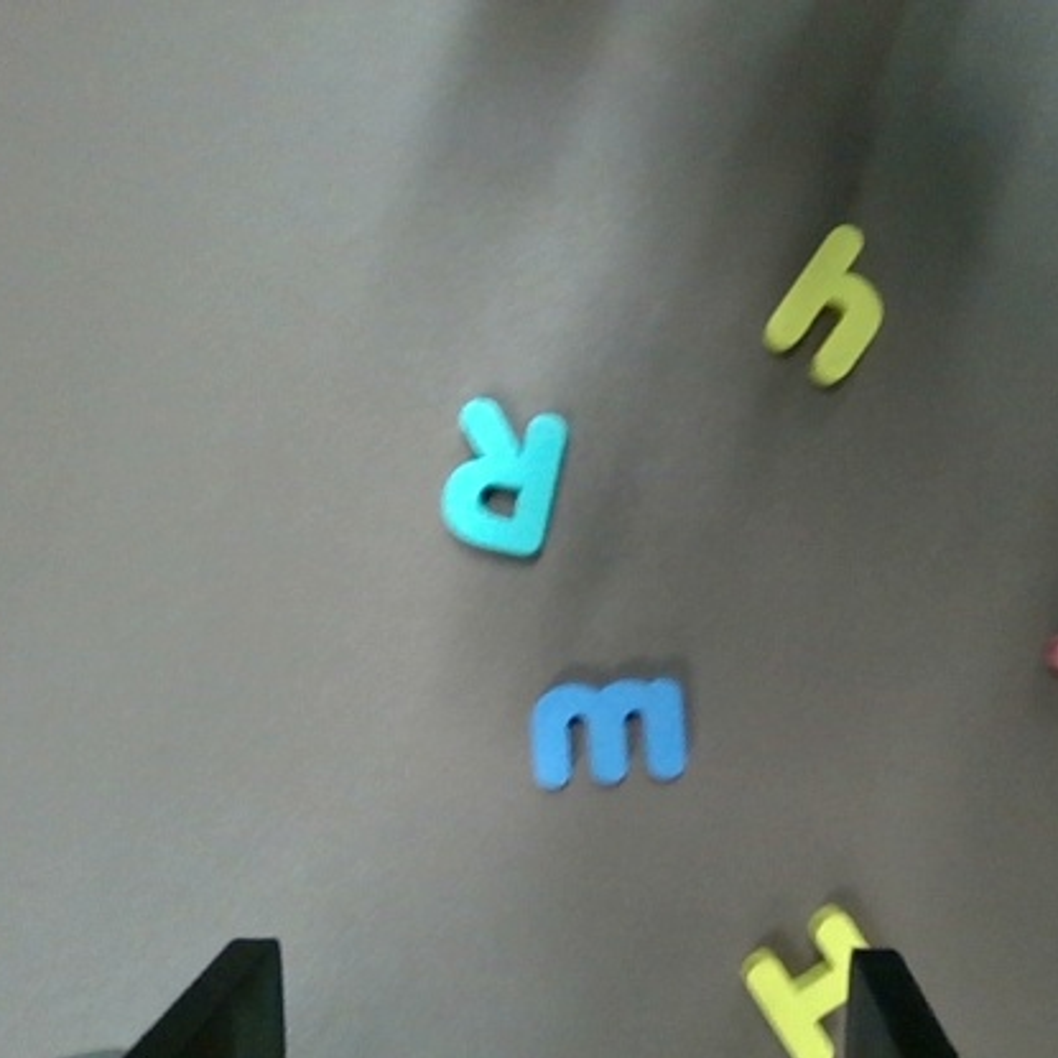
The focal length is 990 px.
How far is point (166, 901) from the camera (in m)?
0.24
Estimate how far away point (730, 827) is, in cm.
24.7
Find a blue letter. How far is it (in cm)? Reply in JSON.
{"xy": [651, 702], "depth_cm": 23.8}
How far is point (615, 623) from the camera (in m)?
0.24
